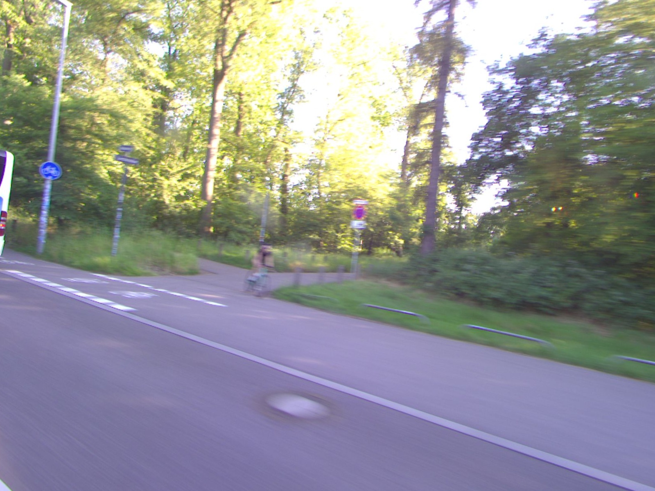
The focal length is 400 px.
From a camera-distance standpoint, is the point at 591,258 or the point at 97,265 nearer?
the point at 591,258

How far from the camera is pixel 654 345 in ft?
32.4

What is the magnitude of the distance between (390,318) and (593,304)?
649cm

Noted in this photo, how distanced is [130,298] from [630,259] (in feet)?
46.6

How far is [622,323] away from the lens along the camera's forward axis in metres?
11.0

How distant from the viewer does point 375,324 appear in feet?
32.5

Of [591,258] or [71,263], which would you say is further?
[71,263]

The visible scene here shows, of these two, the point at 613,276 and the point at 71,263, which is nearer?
the point at 613,276

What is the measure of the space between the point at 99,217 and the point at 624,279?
18.8 metres

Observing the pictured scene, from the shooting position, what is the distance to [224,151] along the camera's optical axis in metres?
34.4

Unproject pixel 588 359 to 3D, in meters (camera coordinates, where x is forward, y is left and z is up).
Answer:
(7.92, -5.33, -2.25)

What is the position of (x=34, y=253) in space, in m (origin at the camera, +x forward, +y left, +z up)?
(15.55, 10.79, -0.29)

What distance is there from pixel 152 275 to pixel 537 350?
11822 mm

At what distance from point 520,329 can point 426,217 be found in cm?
699

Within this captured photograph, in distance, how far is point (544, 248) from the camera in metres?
14.9

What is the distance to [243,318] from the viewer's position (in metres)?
8.45

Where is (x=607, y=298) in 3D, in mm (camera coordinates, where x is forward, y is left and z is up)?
(11461, -8288, -1507)

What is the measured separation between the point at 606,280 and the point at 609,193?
3089 millimetres

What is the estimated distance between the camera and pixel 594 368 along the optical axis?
7501 mm

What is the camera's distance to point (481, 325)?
11021 millimetres

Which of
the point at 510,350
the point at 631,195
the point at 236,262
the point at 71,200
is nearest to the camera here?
the point at 510,350

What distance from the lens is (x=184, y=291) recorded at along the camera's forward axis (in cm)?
1150

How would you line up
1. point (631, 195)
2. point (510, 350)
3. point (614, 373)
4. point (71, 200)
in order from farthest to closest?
point (71, 200) > point (631, 195) > point (510, 350) > point (614, 373)
